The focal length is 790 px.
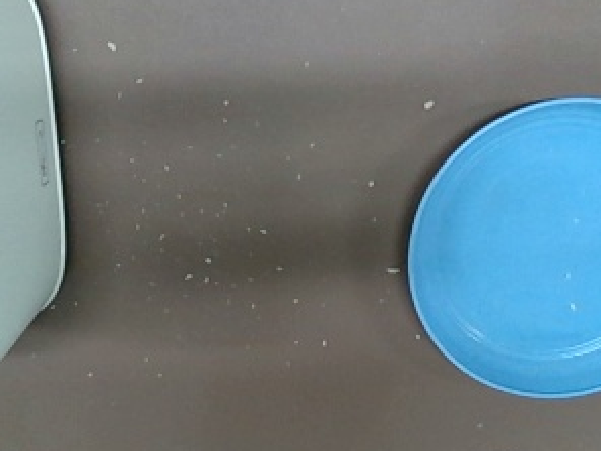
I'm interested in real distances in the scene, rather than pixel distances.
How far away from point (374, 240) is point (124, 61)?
0.633 ft

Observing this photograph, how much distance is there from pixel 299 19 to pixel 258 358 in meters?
0.226

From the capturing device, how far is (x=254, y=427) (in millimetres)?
553

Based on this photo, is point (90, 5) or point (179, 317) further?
point (179, 317)

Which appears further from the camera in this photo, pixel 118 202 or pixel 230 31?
pixel 118 202

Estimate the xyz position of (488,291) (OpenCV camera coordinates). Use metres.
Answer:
(0.122, 0.042, 0.516)

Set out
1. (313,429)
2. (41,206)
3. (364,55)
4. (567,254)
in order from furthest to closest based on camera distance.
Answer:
1. (313,429)
2. (567,254)
3. (364,55)
4. (41,206)

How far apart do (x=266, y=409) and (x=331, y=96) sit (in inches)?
8.66

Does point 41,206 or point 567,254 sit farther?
point 567,254

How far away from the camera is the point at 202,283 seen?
1.701ft

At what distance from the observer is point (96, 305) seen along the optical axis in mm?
522

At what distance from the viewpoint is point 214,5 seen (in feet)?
1.520

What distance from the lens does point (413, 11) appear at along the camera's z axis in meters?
0.466

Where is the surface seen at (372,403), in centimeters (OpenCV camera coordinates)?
(4.9, 12.1, 54.8)

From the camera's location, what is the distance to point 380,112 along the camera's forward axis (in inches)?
19.11

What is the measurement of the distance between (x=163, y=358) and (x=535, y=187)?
26.8 centimetres

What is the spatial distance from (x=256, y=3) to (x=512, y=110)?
0.561 feet

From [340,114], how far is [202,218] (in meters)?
0.110

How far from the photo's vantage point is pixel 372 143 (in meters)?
0.491

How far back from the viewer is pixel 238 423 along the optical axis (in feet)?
1.809

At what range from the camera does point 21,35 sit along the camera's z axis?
41.9 cm

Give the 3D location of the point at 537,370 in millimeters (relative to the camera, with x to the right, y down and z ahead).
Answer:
(156, 95, 527)

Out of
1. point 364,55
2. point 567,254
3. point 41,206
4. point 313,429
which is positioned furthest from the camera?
point 313,429
